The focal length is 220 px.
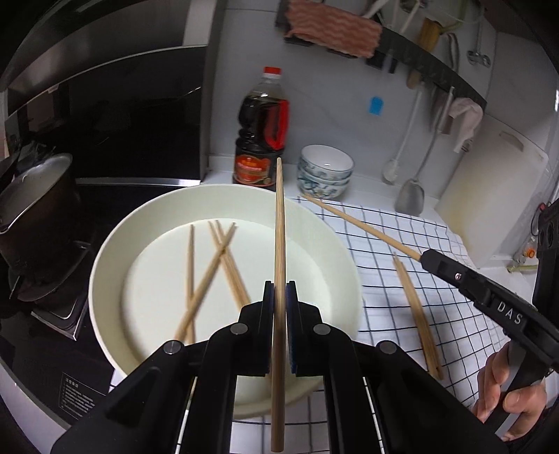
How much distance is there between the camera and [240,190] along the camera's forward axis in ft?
1.014

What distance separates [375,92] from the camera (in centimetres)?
38.1

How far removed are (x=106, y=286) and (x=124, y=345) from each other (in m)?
0.067

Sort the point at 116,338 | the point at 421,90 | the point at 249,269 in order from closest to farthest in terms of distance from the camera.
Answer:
the point at 116,338 < the point at 249,269 < the point at 421,90

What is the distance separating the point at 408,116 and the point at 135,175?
0.684 m

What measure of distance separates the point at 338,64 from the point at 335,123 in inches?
5.71

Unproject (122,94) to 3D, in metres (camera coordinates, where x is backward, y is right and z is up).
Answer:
(-0.277, -0.320, 0.285)

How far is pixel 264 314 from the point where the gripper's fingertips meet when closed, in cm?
4.2

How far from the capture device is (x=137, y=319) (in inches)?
7.35

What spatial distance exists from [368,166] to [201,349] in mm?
568

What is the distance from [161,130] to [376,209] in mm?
494

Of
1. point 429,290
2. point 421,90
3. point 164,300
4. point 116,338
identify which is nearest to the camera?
point 116,338

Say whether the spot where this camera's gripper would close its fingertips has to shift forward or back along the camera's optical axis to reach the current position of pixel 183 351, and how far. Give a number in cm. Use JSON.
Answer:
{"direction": "back", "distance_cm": 6.7}

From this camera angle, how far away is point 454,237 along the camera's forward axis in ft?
1.514

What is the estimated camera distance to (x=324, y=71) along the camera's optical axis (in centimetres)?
35.8

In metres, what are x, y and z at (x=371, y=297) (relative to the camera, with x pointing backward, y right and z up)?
(-0.299, 0.141, -0.098)

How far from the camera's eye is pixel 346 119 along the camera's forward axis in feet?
1.424

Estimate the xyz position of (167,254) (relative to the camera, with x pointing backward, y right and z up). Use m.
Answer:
(-0.261, -0.151, -0.028)

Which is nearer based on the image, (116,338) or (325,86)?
(116,338)

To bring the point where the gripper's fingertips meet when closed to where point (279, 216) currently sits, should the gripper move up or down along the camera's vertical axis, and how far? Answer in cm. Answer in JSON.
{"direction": "up", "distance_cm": 4.8}

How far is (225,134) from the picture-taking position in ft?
1.487

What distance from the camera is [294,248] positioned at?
0.312 m

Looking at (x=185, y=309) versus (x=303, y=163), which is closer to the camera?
(x=185, y=309)

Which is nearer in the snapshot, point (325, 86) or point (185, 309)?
point (185, 309)

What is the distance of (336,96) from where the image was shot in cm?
39.8

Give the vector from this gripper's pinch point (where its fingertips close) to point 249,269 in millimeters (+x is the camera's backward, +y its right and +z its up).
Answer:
(-140, -38, -11)

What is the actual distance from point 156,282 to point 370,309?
0.295 meters
